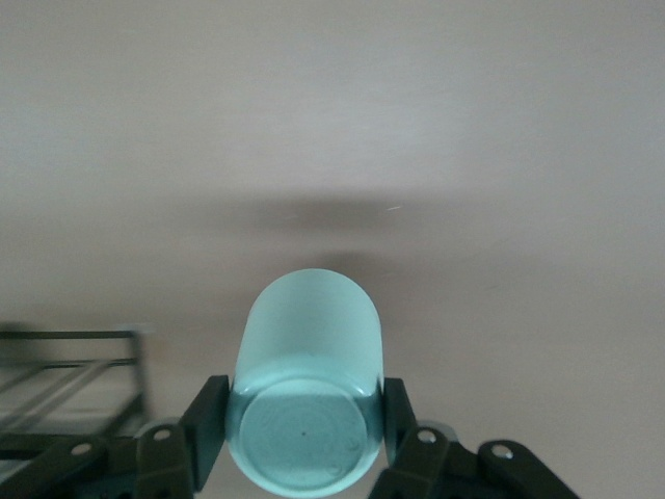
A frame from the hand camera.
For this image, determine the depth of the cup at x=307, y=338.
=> 147 mm
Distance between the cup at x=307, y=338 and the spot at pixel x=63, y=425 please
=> 374 mm
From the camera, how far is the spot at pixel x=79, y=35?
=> 315 mm
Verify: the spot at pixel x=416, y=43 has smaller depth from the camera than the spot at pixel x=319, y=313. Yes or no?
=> no
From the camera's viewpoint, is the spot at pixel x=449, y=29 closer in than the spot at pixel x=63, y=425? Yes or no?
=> yes
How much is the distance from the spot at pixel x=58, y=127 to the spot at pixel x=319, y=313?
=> 305 mm
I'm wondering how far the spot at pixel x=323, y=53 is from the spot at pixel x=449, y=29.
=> 98 mm
